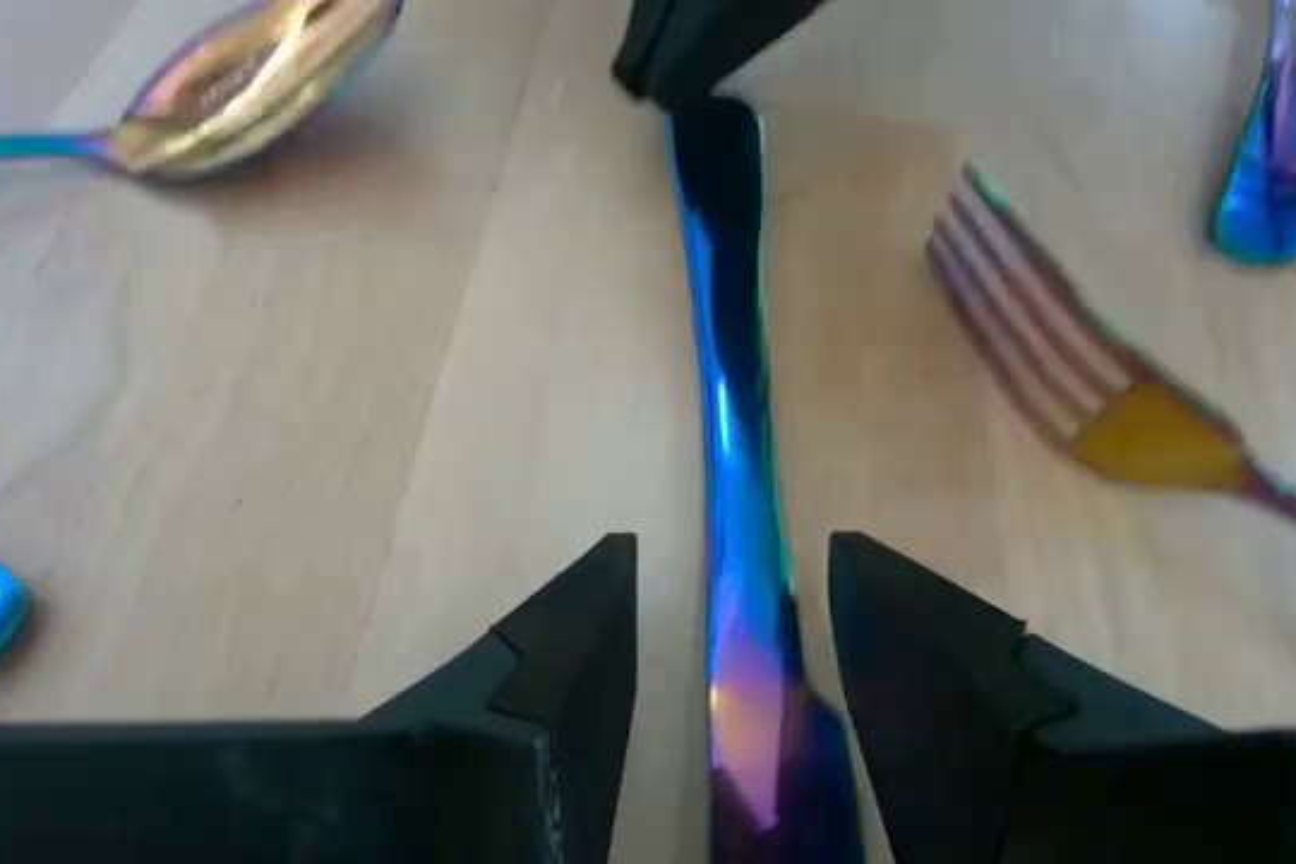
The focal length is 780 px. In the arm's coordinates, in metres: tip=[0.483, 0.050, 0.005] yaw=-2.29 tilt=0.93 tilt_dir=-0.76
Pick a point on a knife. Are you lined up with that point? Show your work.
Knife: pixel (723, 411)
Where the gripper would land if it went straight down: (743, 574)
Gap right in the picture: about -0.002 m
Gap up in the picture: about 0.028 m
Picture right, in the arm's axes = (cos(yaw), sin(yaw)) = (cos(-2.29), sin(-2.29)) = (-0.659, -0.752)
Picture up, in the arm's axes = (-sin(yaw), cos(yaw)) = (0.752, -0.659)
Move = gap right * picture right + gap up * picture up = -0.002 * (-0.659, -0.752) + 0.028 * (0.752, -0.659) = (0.022, -0.017) m
Goal = tip + move = (0.483, 0.050) + (0.022, -0.017) = (0.505, 0.033) m
Distance to move = sqrt(0.022^2 + (-0.017)^2) = 0.028 m
Lined up (within 0.02 m)? 0.028 >= 0.02, so no
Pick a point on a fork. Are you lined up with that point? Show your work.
Fork: pixel (1100, 411)
Where the gripper would land if it went straight down: (743, 574)
Gap right in the picture: about 0.057 m
Gap up in the picture: about 0.026 m
Picture right, in the arm's axes = (cos(yaw), sin(yaw)) = (cos(-2.29), sin(-2.29)) = (-0.659, -0.752)
Picture up, in the arm's axes = (-sin(yaw), cos(yaw)) = (0.752, -0.659)
Move = gap right * picture right + gap up * picture up = 0.057 * (-0.659, -0.752) + 0.026 * (0.752, -0.659) = (-0.018, -0.060) m
Goal = tip + move = (0.483, 0.050) + (-0.018, -0.060) = (0.465, -0.010) m
Distance to move = sqrt((-0.018)^2 + (-0.060)^2) = 0.063 m
Lined up (within 0.02 m)? 0.063 >= 0.02, so no
